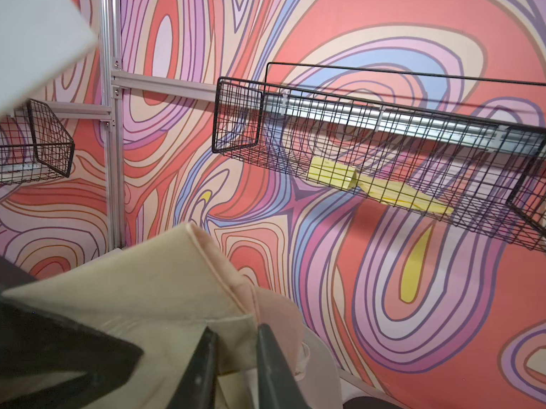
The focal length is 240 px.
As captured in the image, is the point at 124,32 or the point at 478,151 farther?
the point at 124,32

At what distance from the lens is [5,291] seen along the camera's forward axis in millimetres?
60

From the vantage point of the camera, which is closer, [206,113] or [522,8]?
[522,8]

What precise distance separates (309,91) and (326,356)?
1.553 feet

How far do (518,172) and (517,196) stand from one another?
0.104 ft

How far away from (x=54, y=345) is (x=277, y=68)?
0.482 meters

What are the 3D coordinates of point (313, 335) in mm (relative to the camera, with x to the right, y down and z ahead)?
(82, 263, 533)

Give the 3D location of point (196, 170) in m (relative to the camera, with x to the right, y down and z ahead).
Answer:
(-0.194, -0.079, 0.569)

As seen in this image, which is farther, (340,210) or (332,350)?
(332,350)

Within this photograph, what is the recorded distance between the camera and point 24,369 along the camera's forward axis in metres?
0.060

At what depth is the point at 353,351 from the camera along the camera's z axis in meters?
0.519

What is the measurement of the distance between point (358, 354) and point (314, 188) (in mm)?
330

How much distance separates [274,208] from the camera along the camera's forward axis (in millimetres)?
520

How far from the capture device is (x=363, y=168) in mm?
449

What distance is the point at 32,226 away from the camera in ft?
1.592

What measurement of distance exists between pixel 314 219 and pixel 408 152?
188 mm

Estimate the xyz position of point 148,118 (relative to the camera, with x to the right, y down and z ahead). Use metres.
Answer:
(-0.329, -0.211, 0.582)

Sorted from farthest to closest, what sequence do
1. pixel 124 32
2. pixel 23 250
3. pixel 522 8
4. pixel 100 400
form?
pixel 124 32, pixel 23 250, pixel 522 8, pixel 100 400

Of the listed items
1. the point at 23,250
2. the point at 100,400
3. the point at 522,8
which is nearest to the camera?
the point at 100,400

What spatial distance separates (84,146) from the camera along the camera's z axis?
0.557 meters

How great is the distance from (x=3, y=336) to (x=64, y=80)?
0.653 metres

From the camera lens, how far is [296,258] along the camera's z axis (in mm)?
524

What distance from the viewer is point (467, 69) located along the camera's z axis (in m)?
0.373
